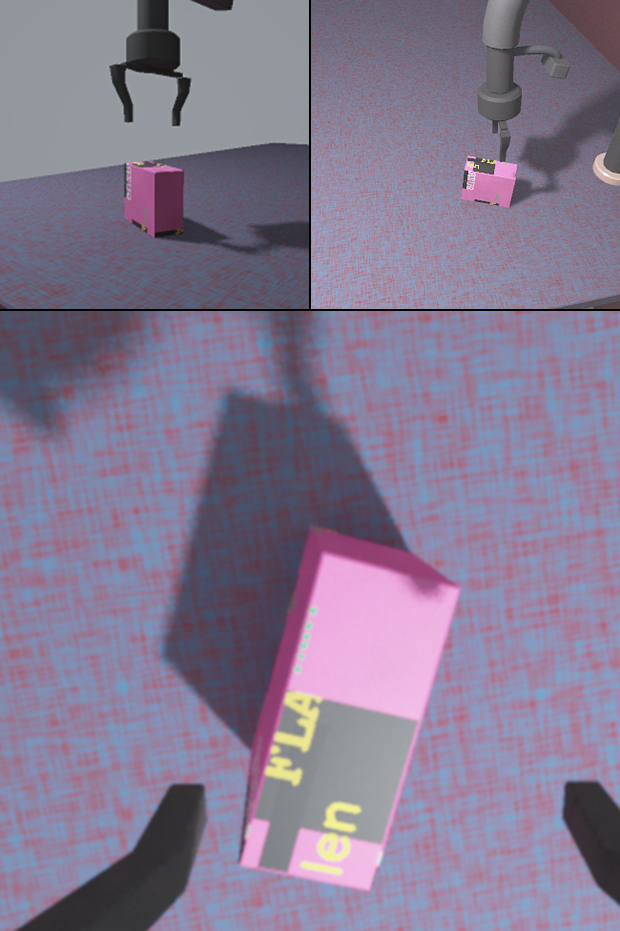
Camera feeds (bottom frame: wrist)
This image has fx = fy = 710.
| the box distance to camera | 0.210 metres |
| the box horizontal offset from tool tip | Left 0.009 metres |
